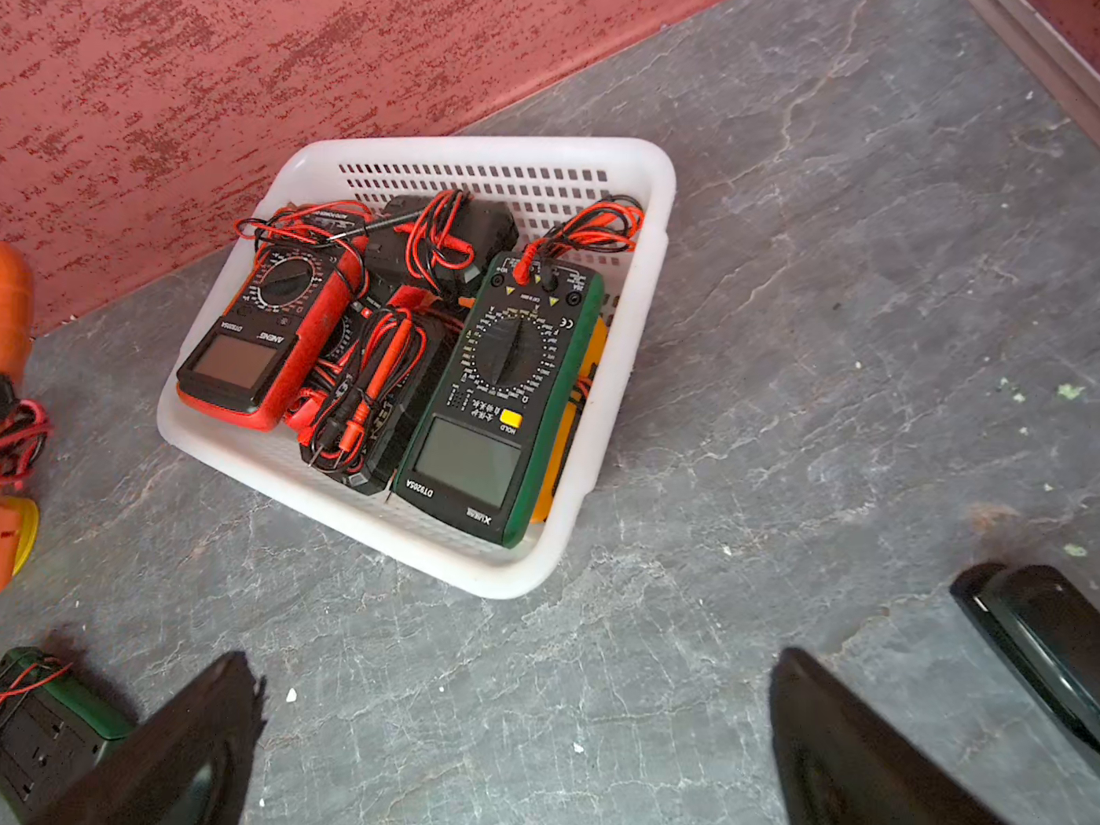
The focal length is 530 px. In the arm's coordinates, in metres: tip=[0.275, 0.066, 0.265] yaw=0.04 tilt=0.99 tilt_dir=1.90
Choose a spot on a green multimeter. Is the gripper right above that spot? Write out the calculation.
Green multimeter: pixel (484, 436)
Where the gripper would land: (682, 675)
Error right in the image ≈ -0.089 m
Error up in the image ≈ 0.120 m
Image right, in the arm's axes = (cos(yaw), sin(yaw)) = (cos(0.04), sin(0.04)) = (0.999, 0.040)
Image up, in the arm's axes = (-sin(yaw), cos(yaw)) = (-0.040, 0.999)
Move = error right * image right + error up * image up = -0.089 * (0.999, 0.040) + 0.120 * (-0.040, 0.999) = (-0.094, 0.116) m
Target = tip + move = (0.275, 0.066) + (-0.094, 0.116) = (0.181, 0.182) m
Length of the move = sqrt((-0.094)^2 + 0.116^2) = 0.149 m
Lined up (within 0.02 m)? 0.149 >= 0.02, so no
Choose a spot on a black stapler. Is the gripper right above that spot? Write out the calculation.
Black stapler: pixel (1034, 616)
Where the gripper would land: (682, 675)
Error right in the image ≈ 0.152 m
Error up in the image ≈ 0.022 m
Image right, in the arm's axes = (cos(yaw), sin(yaw)) = (cos(0.04), sin(0.04)) = (0.999, 0.040)
Image up, in the arm's axes = (-sin(yaw), cos(yaw)) = (-0.040, 0.999)
Move = error right * image right + error up * image up = 0.152 * (0.999, 0.040) + 0.022 * (-0.040, 0.999) = (0.151, 0.028) m
Target = tip + move = (0.275, 0.066) + (0.151, 0.028) = (0.426, 0.094) m
Length of the move = sqrt(0.151^2 + 0.028^2) = 0.154 m
Lined up (within 0.02 m)? 0.154 >= 0.02, so no
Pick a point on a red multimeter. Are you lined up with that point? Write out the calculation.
Red multimeter: pixel (243, 370)
Where the gripper would land: (682, 675)
Error right in the image ≈ -0.263 m
Error up in the image ≈ 0.179 m
Image right, in the arm's axes = (cos(yaw), sin(yaw)) = (cos(0.04), sin(0.04)) = (0.999, 0.040)
Image up, in the arm's axes = (-sin(yaw), cos(yaw)) = (-0.040, 0.999)
Move = error right * image right + error up * image up = -0.263 * (0.999, 0.040) + 0.179 * (-0.040, 0.999) = (-0.270, 0.168) m
Target = tip + move = (0.275, 0.066) + (-0.270, 0.168) = (0.005, 0.234) m
Length of the move = sqrt((-0.270)^2 + 0.168^2) = 0.318 m
Lined up (within 0.02 m)? 0.318 >= 0.02, so no
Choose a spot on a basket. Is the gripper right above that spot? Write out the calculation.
Basket: pixel (547, 177)
Where the gripper would land: (682, 675)
Error right in the image ≈ -0.040 m
Error up in the image ≈ 0.287 m
Image right, in the arm's axes = (cos(yaw), sin(yaw)) = (cos(0.04), sin(0.04)) = (0.999, 0.040)
Image up, in the arm's axes = (-sin(yaw), cos(yaw)) = (-0.040, 0.999)
Move = error right * image right + error up * image up = -0.040 * (0.999, 0.040) + 0.287 * (-0.040, 0.999) = (-0.051, 0.285) m
Target = tip + move = (0.275, 0.066) + (-0.051, 0.285) = (0.224, 0.351) m
Length of the move = sqrt((-0.051)^2 + 0.285^2) = 0.290 m
Lined up (within 0.02 m)? 0.290 >= 0.02, so no
